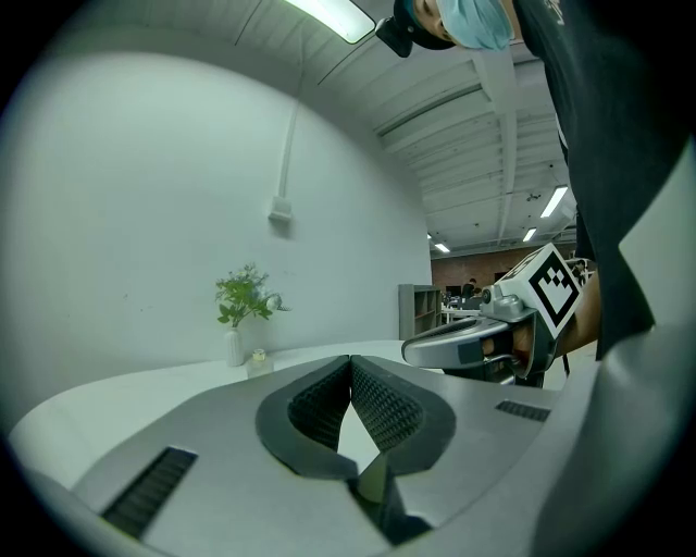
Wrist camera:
### What is the depth value of the bottle at (x=258, y=359) in centimeters? Round it. Reply in plain English.
Around 35 centimetres.

### What is the depth value of the spot at (x=290, y=255) in centimeters? Round it. Reply in plain English.
Around 73 centimetres.

### What is the depth value of the spot at (x=426, y=139) in centimeters? Round it. Reply in plain English.
Around 165 centimetres.

### What is the depth value of the spot at (x=245, y=360) in centimeters? Round it. Reply in plain English.
Around 50 centimetres.

